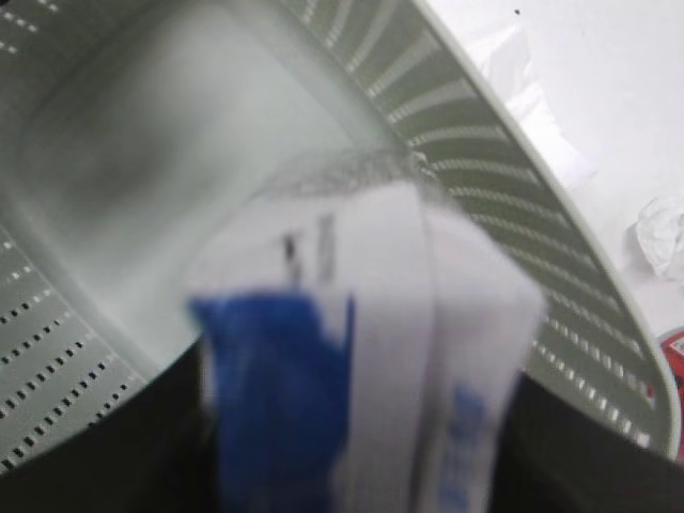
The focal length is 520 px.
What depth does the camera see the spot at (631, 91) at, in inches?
8
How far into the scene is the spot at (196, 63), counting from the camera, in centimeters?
19
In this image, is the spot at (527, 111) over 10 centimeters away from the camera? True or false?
true
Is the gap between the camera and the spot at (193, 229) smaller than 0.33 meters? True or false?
true
